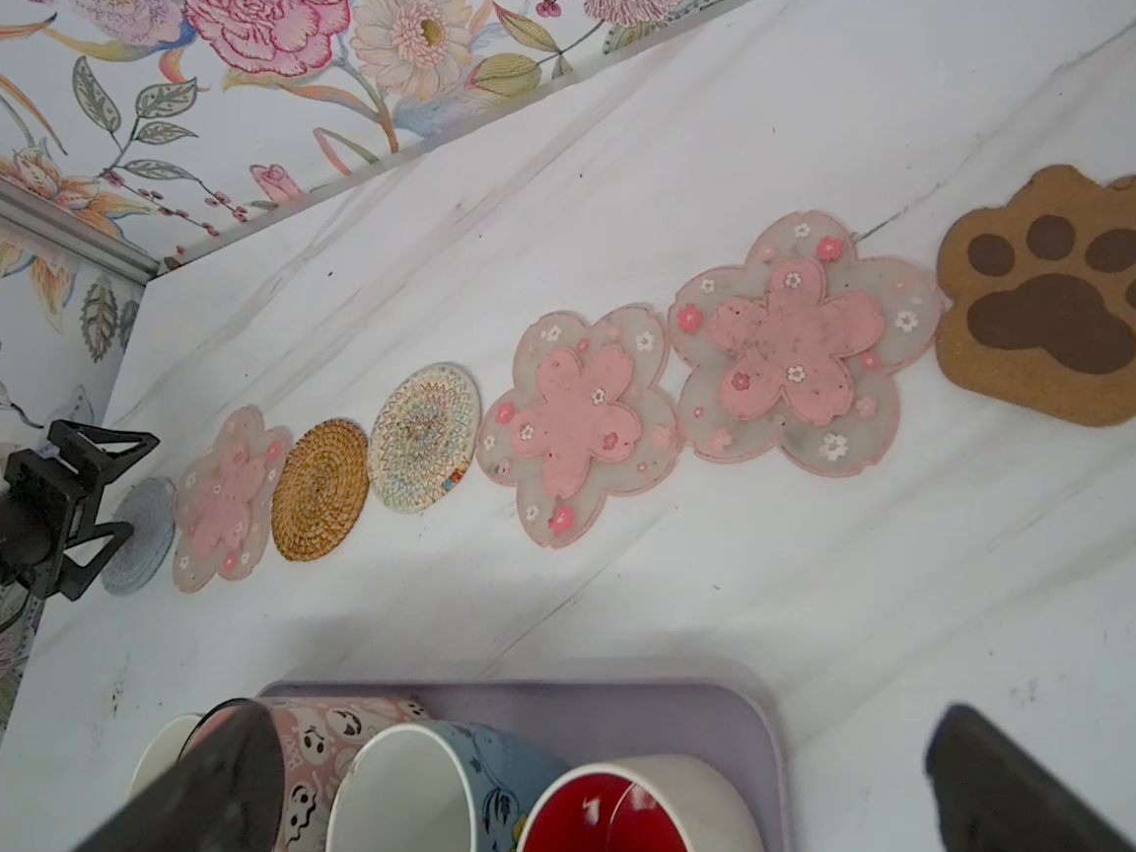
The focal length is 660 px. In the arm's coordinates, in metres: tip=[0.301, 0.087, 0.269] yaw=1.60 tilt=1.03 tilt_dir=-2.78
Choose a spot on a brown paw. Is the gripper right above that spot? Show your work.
Brown paw: at (1074, 295)
Going straight down, the gripper lands at: (865, 731)
Gap right in the image ≈ 0.127 m
Gap up in the image ≈ 0.171 m
Image right, in the arm's axes = (cos(yaw), sin(yaw)) = (cos(1.60), sin(1.60)) = (-0.029, 1.000)
Image up, in the arm's axes = (-sin(yaw), cos(yaw)) = (-1.000, -0.029)
Move = gap right × image right + gap up × image up = 0.127 × (-0.029, 1.000) + 0.171 × (-1.000, -0.029) = (-0.175, 0.122) m
Goal = tip + move = (0.301, 0.087) + (-0.175, 0.122) = (0.126, 0.209) m
Length of the move = √((-0.175)² + 0.122²) = 0.213 m
Lined up (within 0.02 m)? 0.213 ≥ 0.02, so no
